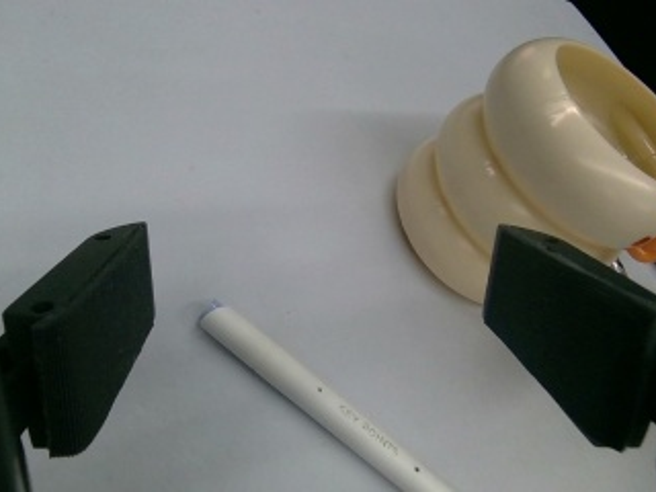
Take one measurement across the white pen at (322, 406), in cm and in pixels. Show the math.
True size ≈ 1.3 cm
Endpoints: (313, 418), (336, 391)
Size in the image = √((336 − 313)² + (418 − 391)²) = 35 px
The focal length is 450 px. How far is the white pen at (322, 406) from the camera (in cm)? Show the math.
Distance = focal length × true size ÷ size in the image = 450 × 1.3 ÷ 35 = 16.7 cm
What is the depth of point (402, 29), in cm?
34.0
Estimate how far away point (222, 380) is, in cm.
16.1
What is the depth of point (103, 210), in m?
0.17
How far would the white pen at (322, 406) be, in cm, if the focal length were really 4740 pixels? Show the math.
Distance = focal length × true size ÷ size in the image = 4740 × 1.3 ÷ 35 = 176.1 cm
